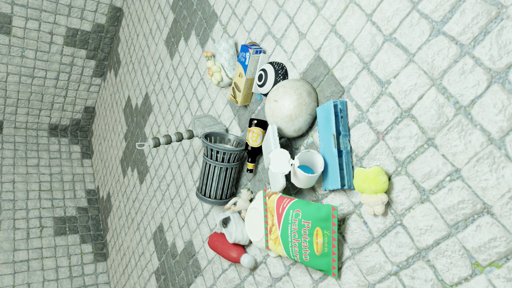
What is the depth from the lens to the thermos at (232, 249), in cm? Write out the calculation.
Opposite edges: (209, 236), (255, 266)
Actual size across the line of sight ~ 19.4 cm
Size in pixels = sqrt((255 - 209)**2 + (266 - 236)**2) = 55 px
Focal length ~ 370 px
Depth = focal length * actual size / size in pixels = 370 * 19.4 / 55 = 130.5 cm
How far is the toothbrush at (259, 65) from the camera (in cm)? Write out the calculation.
Opposite edges: (262, 52), (258, 100)
Actual size across the line of sight ~ 16.1 cm
Size in pixels = sqrt((262 - 258)**2 + (100 - 52)**2) = 48 px
Depth = focal length * actual size / size in pixels = 370 * 16.1 / 48 = 124.1 cm
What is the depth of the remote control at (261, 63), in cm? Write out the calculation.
Opposite edges: (265, 53), (255, 93)
Actual size across the line of sight ~ 13.5 cm
Size in pixels = sqrt((265 - 255)**2 + (93 - 53)**2) = 41 px
Depth = focal length * actual size / size in pixels = 370 * 13.5 / 41 = 121.8 cm
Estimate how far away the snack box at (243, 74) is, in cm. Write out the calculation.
Opposite edges: (253, 41), (238, 105)
Actual size across the line of sight ~ 22.4 cm
Size in pixels = sqrt((253 - 238)**2 + (105 - 41)**2) = 66 px
Depth = focal length * actual size / size in pixels = 370 * 22.4 / 66 = 125.6 cm
